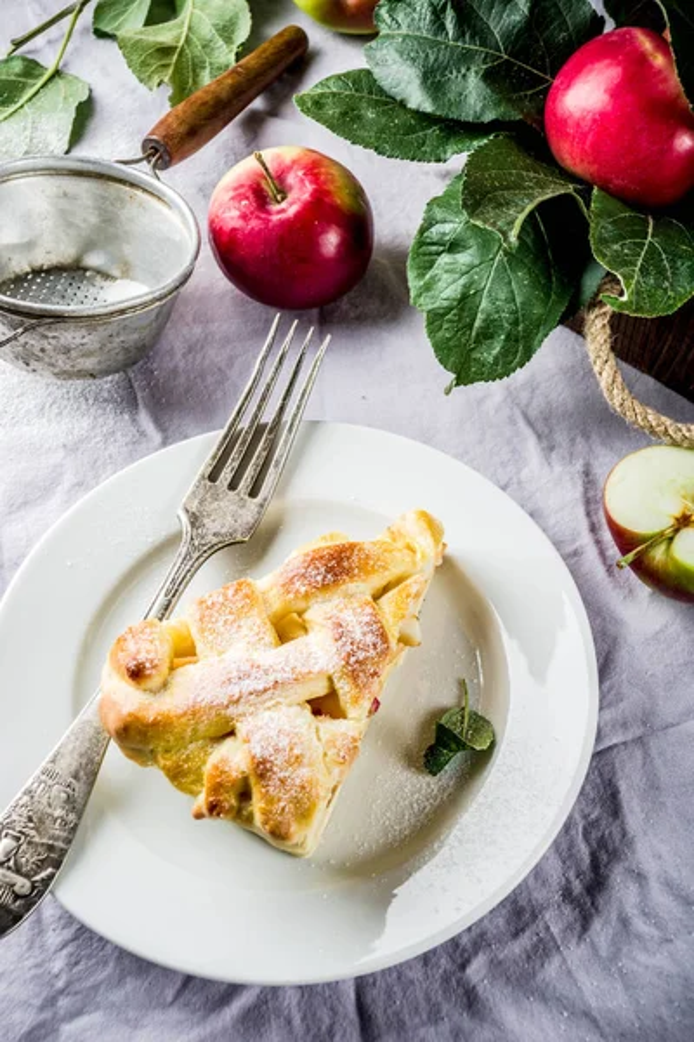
length of the fork tine near (255, 412): 0.068 m
the fork tine near (255, 412) distance from viewpoint: 0.660 m
the wooden sieve handle near (222, 99) size along longest axis: 0.092 m
the green leaf near (484, 290) width: 0.073 m
the fork tine near (255, 412) width, estimated: 0.004 m
point-to-point distance the fork tine near (255, 412)–the slice of apple pie near (274, 681): 0.143 m
the slice of apple pie near (274, 681) camera range: 0.556 m
